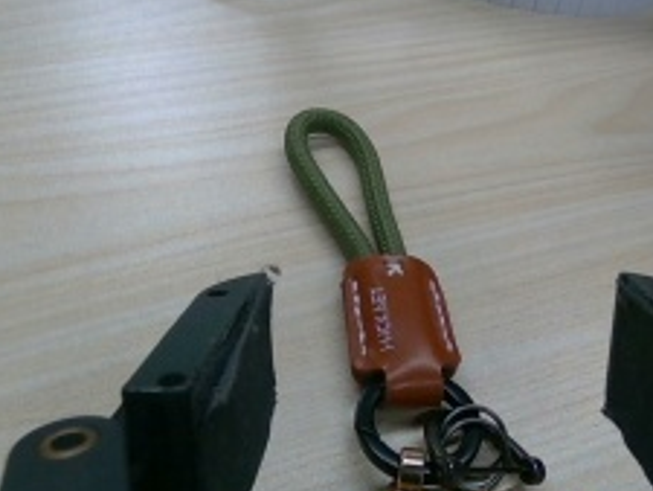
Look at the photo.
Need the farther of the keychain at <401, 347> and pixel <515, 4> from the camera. My answer is pixel <515, 4>.
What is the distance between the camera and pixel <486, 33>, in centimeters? 26 centimetres from the camera.
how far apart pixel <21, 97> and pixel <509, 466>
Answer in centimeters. It's about 19 centimetres.
